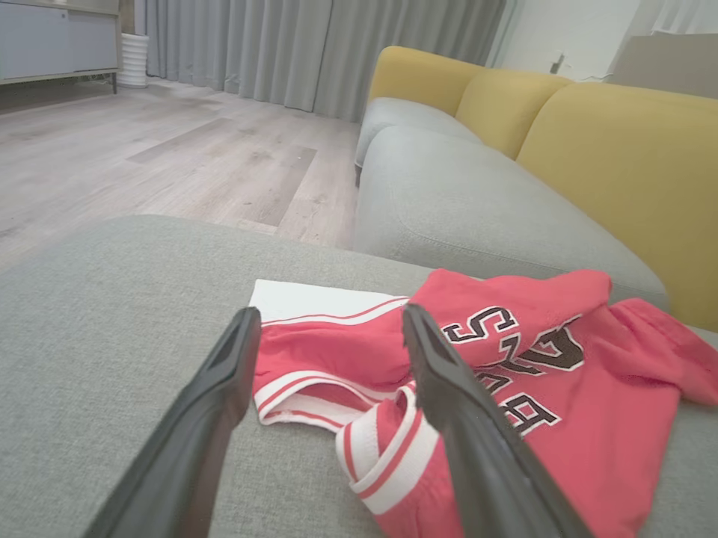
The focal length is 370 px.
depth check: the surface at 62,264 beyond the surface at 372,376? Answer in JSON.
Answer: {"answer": true}
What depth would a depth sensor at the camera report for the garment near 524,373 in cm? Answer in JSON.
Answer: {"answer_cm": 28.0}
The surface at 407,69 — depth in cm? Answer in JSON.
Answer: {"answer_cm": 259.7}
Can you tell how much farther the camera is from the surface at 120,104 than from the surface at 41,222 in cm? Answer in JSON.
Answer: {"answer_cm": 126.5}
